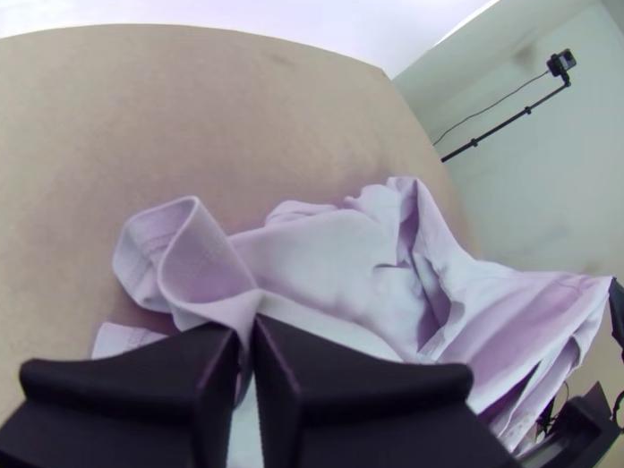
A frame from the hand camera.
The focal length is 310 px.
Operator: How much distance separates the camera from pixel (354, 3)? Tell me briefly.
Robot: It's about 33.0 cm away.
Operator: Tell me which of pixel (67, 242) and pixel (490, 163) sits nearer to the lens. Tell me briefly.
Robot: Pixel (67, 242) is nearer the lens.
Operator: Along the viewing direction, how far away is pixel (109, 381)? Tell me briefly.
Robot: It's roughly 3.5 cm from the lens.
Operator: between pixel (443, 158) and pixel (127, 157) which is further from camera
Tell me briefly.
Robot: Pixel (443, 158) lies farther out.
